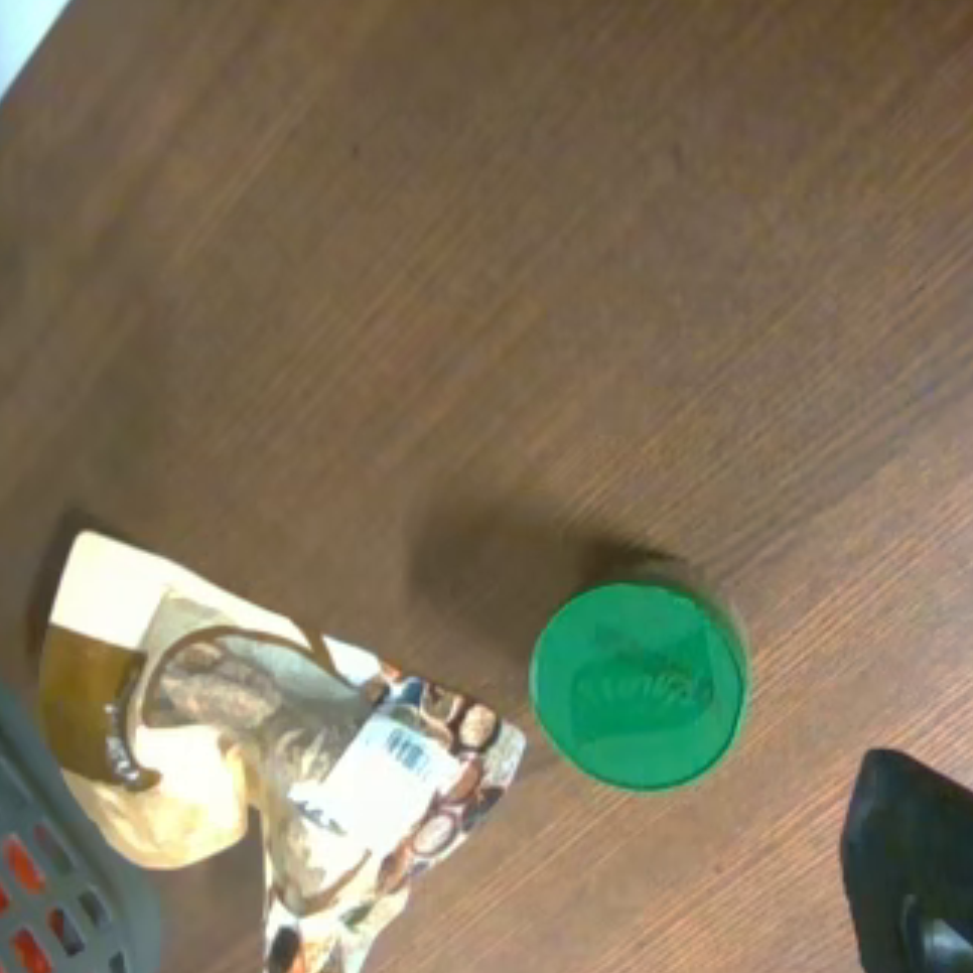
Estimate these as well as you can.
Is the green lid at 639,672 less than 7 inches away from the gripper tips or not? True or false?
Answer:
false
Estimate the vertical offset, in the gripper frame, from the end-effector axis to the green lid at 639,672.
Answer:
4.7 inches down
